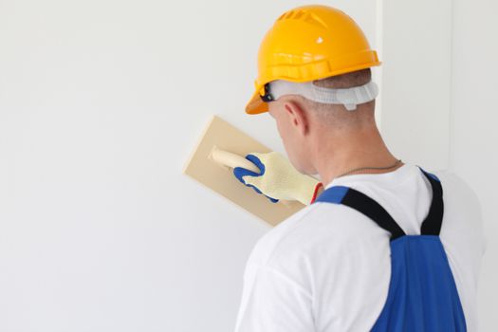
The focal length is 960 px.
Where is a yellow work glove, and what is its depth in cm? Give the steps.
Location: (278, 178)
Endpoints: (235, 167), (316, 193)
Span in pixels = √((316 - 235)² + (193 - 167)²) = 85 px
Physical span ≈ 19.7 cm
Distance from the camera = focal length · physical span / span in pixels = 960 · 19.7 / 85 = 222.5 cm
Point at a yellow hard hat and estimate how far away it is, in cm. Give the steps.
Location: (309, 49)
Endpoints: (258, 70), (360, 29)
Span in pixels = √((360 - 258)² + (70 - 29)²) = 110 px
Physical span ≈ 19.3 cm
Distance from the camera = focal length · physical span / span in pixels = 960 · 19.3 / 110 = 168.4 cm
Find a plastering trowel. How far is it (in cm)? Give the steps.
Location: (221, 166)
Endpoints: (202, 135), (280, 221)
Span in pixels = √((280 - 202)² + (221 - 135)²) = 116 px
Physical span ≈ 27.5 cm
Distance from the camera = focal length · physical span / span in pixels = 960 · 27.5 / 116 = 227.6 cm
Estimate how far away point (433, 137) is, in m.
2.428
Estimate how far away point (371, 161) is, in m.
1.675
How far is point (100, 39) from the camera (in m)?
2.194
